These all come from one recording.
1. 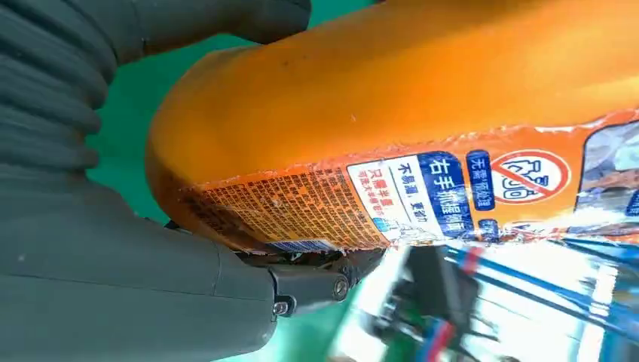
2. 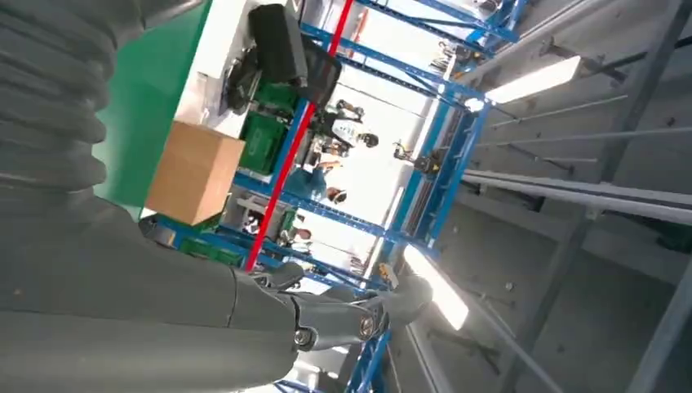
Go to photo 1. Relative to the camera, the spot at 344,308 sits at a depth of 67.9 cm.
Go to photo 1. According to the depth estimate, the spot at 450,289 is 93.4 cm from the camera.
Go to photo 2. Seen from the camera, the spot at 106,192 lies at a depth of 62.1 cm.
